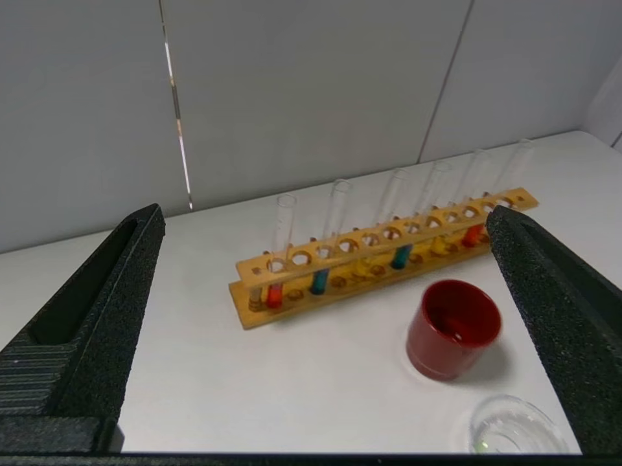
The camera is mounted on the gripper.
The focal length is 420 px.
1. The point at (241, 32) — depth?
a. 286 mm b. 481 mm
b.
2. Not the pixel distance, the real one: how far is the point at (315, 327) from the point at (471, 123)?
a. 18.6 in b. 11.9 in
a.
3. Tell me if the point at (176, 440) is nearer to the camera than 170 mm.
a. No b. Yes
a.
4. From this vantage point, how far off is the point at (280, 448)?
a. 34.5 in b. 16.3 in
b.
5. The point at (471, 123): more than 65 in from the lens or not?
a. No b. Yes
a.
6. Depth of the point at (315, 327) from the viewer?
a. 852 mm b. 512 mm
b.
